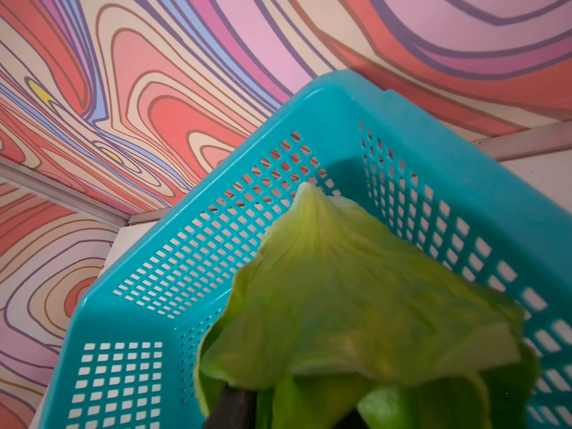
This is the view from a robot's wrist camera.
* **farther from lens, the blue basket at (321, 111) or the spot at pixel (433, 230):** The blue basket at (321, 111).
* **3D dist the blue basket at (321, 111) to the spot at pixel (4, 282):** 67 cm.
* **the spot at pixel (98, 38) → the spot at pixel (503, 34) length:** 32 cm.
* **the spot at pixel (4, 282) distance to camera:** 46 cm.
